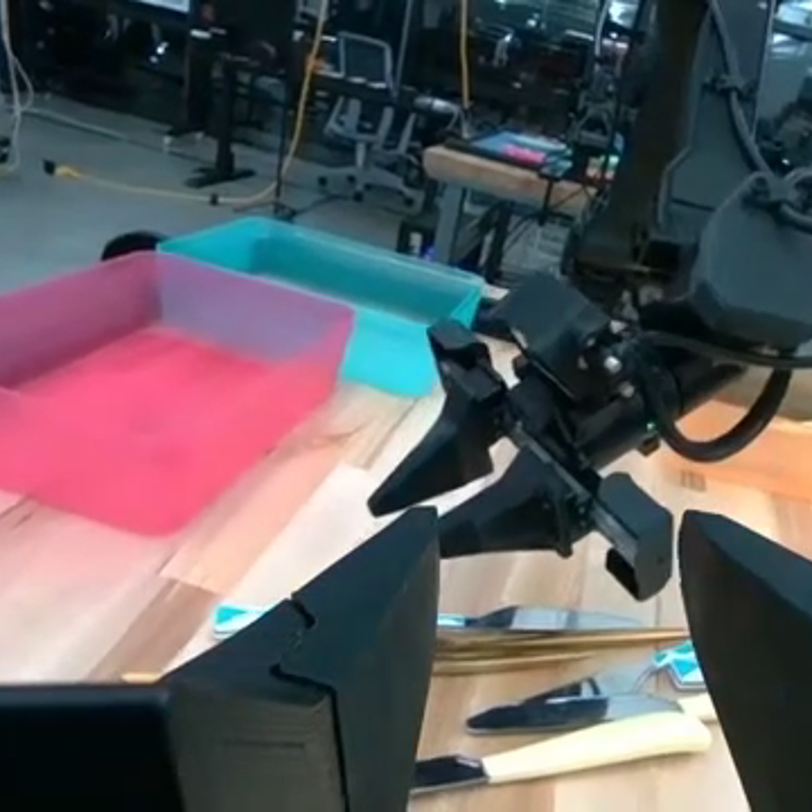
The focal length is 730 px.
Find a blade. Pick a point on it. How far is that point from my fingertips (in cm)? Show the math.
Where the fingertips would meet: at (560, 540), depth ~ 11.0 cm
Blade: at (562, 713), depth ~ 32.9 cm
Forward = object depth - fingertip depth = 32.9 - 11.0 = 21.9 cm
Right of the fingertips ~ 2.2 cm
Down from the fingertips ~ 11.7 cm
Straight-line distance = sqrt(forward**2 + right**2 + down**2) = sqrt(21.9**2 + 2.2**2 + 11.7**2) = 24.9 cm
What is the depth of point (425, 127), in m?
3.980
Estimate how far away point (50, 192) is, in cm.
347.8
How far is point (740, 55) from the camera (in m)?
0.433
